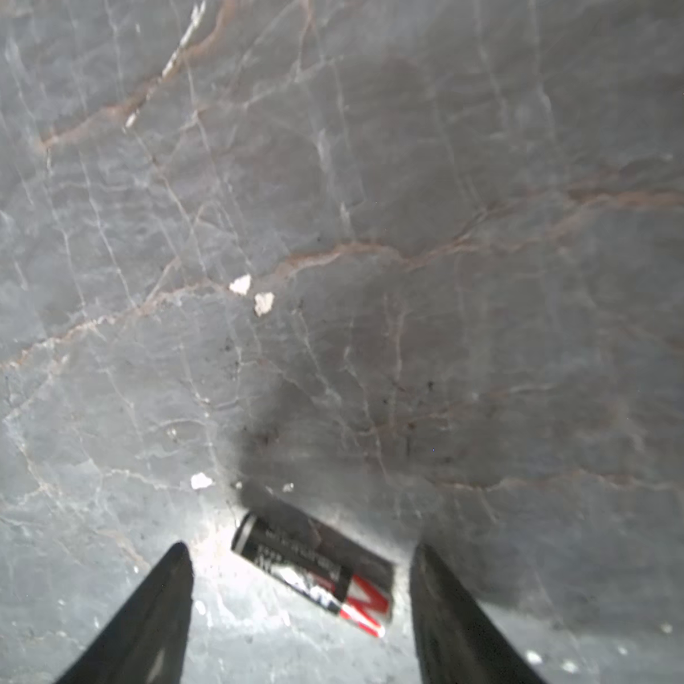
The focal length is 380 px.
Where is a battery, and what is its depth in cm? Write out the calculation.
Location: (297, 566)
Edges: (236, 532), (390, 617)
Size in pixels = √((390 − 236)² + (617 − 532)²) = 176 px
Actual size ≈ 4.3 cm
Distance = focal length × actual size / size in pixels = 380 × 4.3 / 176 = 9.3 cm
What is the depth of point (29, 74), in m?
0.105
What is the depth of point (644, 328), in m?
0.077
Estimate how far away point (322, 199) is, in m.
0.090
